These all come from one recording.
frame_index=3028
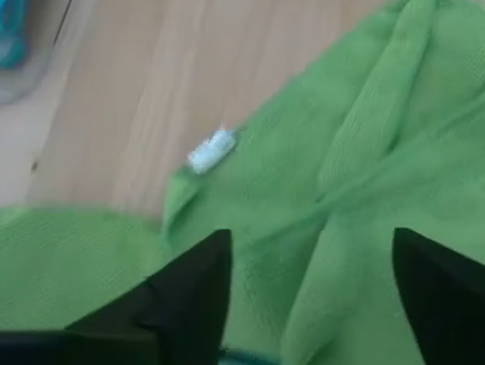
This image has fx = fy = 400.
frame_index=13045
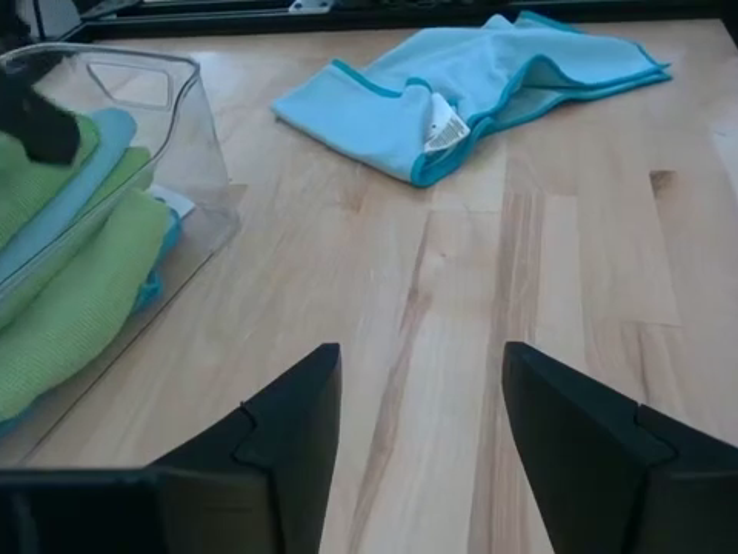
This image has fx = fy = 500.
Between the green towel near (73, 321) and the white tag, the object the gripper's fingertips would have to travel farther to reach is the white tag.
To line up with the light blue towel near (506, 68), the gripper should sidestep right.
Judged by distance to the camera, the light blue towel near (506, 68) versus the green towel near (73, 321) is farther.
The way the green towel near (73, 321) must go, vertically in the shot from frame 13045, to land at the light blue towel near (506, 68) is up.
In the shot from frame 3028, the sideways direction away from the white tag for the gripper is right.
